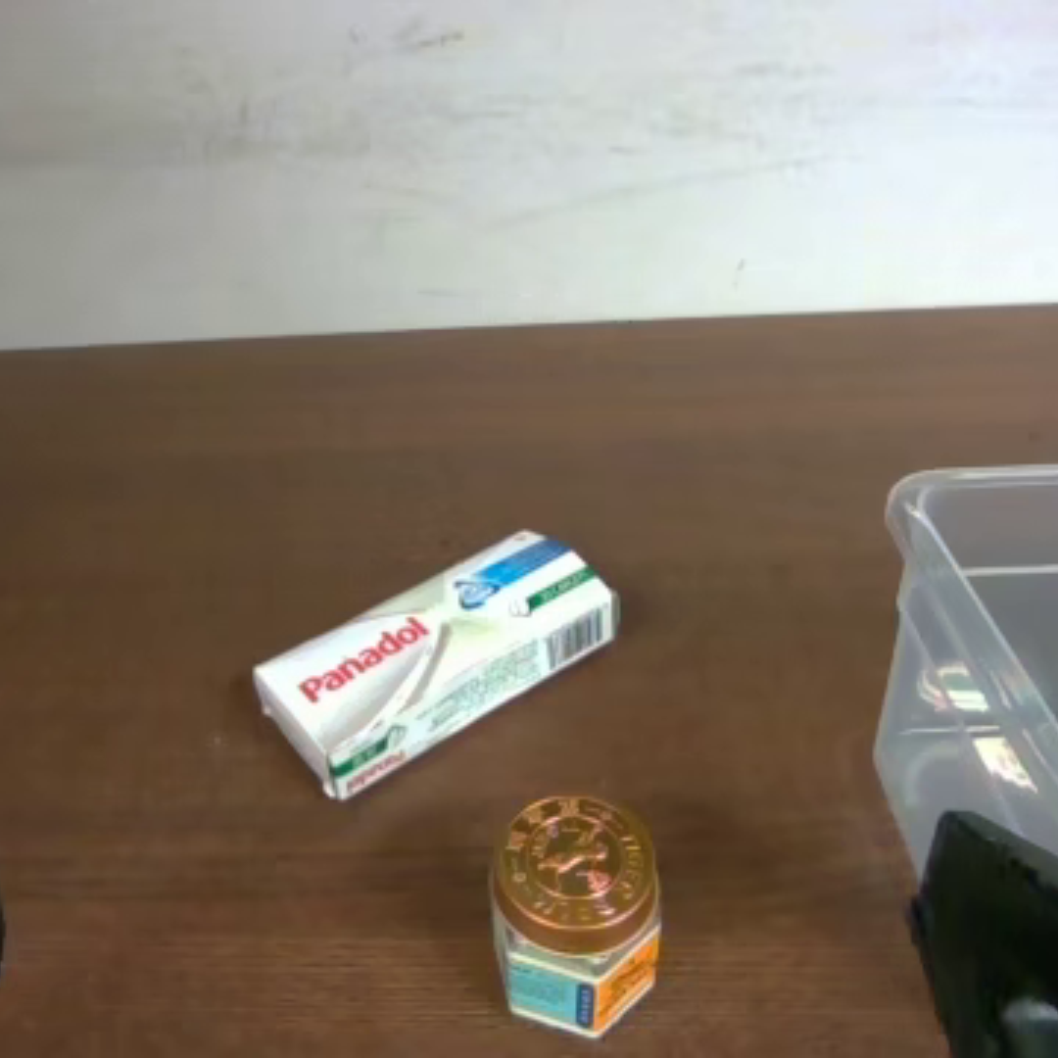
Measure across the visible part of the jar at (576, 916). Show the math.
Real size: about 3.8 cm
Edges: (495, 916), (659, 916)
Size in pixels = 659 - 495 = 164 px
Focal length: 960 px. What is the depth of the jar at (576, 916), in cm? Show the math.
Distance from the camera = focal length * real size / size in pixels = 960 * 3.8 / 164 = 22.2 cm
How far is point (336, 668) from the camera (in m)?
0.317
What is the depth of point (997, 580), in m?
0.280
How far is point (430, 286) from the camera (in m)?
0.610
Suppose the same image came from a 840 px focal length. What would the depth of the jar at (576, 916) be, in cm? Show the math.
Distance from the camera = focal length * real size / size in pixels = 840 * 3.8 / 164 = 19.5 cm
